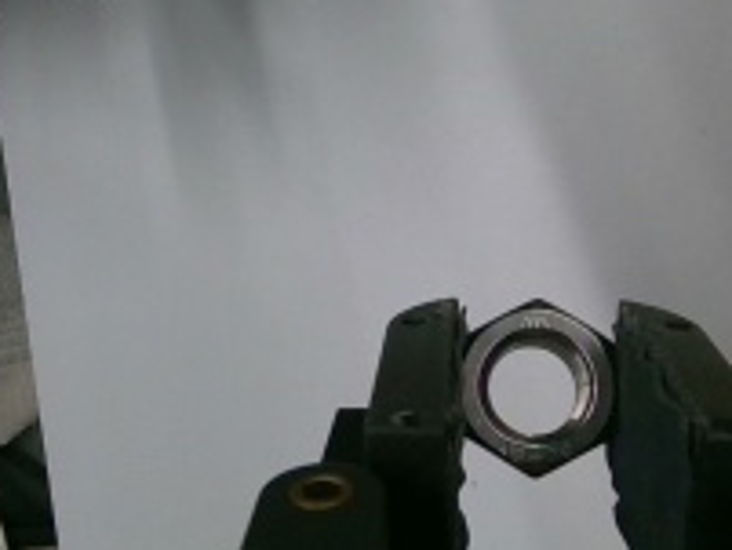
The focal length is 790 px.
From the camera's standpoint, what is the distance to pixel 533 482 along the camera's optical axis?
229 millimetres

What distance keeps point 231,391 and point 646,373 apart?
0.196 m

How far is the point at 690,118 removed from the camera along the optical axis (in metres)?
0.258

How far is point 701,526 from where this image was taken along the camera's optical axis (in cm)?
7.0

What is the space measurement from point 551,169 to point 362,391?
0.097m

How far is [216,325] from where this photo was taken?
272mm

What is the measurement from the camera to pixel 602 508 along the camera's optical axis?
0.728 ft

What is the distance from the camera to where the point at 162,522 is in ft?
0.829

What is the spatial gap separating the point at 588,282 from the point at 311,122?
11.6 cm

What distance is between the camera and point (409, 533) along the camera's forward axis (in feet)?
0.246

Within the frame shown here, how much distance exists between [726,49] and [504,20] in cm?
7.9

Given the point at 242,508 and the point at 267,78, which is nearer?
the point at 242,508

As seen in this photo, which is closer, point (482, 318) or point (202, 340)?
point (482, 318)

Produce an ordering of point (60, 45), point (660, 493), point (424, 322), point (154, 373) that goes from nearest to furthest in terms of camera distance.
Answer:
point (660, 493), point (424, 322), point (154, 373), point (60, 45)

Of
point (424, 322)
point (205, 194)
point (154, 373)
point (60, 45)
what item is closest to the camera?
point (424, 322)

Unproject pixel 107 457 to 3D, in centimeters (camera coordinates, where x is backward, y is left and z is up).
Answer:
(-26.5, 8.3, -5.9)

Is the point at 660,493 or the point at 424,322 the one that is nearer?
the point at 660,493

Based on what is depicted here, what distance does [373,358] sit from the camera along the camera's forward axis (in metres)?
0.255

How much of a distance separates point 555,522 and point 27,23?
0.924 feet

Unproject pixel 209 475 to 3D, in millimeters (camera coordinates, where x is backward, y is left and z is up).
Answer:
(-254, 49, -64)

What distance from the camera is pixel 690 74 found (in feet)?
0.865

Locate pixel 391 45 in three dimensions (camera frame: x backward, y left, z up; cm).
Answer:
(-29.6, -1.0, 8.4)

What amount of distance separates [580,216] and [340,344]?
89 millimetres
